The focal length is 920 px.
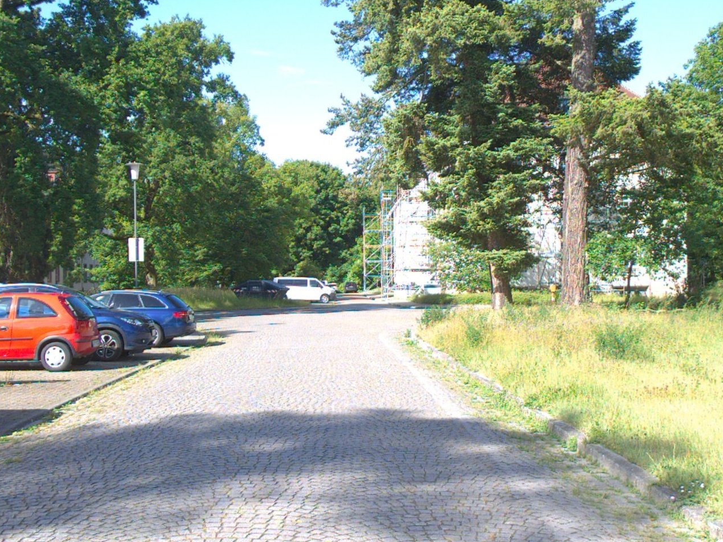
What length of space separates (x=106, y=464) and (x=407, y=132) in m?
25.7

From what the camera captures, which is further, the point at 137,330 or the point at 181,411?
the point at 137,330

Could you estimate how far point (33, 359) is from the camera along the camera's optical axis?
17262 millimetres

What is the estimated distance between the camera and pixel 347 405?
38.2 ft

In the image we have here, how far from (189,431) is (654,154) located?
74.2 ft

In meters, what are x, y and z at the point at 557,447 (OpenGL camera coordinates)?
(1.92, -1.65, -9.04)

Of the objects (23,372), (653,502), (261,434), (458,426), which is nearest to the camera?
(653,502)

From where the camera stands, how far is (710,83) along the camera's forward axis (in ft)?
178

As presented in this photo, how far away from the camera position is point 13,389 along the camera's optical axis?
1423 cm

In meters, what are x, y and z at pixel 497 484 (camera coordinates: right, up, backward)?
(1.04, -1.55, -7.05)

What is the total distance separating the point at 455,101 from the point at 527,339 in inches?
643

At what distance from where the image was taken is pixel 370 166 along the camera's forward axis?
119ft

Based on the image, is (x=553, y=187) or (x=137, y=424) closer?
(x=137, y=424)

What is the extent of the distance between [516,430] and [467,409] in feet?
5.57

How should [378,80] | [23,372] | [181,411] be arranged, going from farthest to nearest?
[378,80] > [23,372] > [181,411]

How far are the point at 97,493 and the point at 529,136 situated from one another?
2684 centimetres

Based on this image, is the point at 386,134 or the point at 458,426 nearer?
the point at 458,426

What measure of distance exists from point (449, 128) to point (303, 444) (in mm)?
23849

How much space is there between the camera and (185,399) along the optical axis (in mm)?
12214

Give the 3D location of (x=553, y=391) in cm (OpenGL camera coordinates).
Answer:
(234, -140, -1122)

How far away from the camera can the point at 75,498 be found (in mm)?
6704

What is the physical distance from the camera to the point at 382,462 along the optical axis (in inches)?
310

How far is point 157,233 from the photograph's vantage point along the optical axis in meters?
72.7
